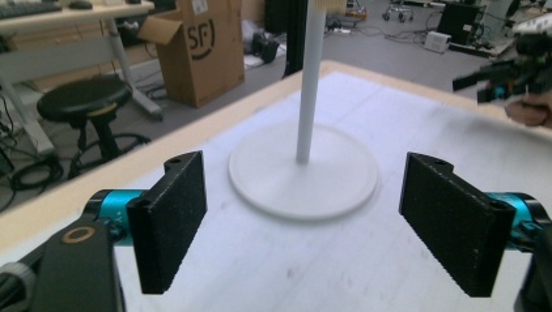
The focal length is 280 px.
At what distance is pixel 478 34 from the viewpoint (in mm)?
2675

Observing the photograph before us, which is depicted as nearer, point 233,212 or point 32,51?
point 233,212

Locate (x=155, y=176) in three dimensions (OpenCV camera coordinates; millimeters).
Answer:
(-166, 29, 390)

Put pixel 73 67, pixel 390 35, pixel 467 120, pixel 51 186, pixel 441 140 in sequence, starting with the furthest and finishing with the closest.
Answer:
pixel 390 35, pixel 73 67, pixel 51 186, pixel 467 120, pixel 441 140

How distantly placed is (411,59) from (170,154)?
2707 millimetres

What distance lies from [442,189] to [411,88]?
26.20 inches

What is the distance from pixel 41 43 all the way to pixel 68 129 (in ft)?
1.709

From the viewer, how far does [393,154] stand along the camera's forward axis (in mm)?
437

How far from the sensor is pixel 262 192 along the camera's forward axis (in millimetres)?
354

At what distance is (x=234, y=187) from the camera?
376 mm

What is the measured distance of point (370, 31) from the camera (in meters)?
3.288

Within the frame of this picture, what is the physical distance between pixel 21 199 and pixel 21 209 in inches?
43.95

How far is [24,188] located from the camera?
1215 millimetres

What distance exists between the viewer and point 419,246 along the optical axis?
30.9 centimetres

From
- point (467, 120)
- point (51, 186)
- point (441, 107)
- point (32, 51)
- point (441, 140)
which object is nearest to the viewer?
point (441, 140)

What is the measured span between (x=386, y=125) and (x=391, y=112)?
2.19 inches

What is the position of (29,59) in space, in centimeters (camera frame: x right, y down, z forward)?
(-127.6, -50.1, 145.8)

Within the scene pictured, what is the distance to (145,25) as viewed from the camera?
5.164 feet

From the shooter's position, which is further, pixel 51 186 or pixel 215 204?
pixel 51 186

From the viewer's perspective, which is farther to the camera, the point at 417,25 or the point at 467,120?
the point at 417,25

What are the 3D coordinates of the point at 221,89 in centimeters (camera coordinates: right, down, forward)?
(-37.4, -45.8, 195.2)

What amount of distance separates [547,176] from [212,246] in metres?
0.470

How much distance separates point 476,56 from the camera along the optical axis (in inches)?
104.69
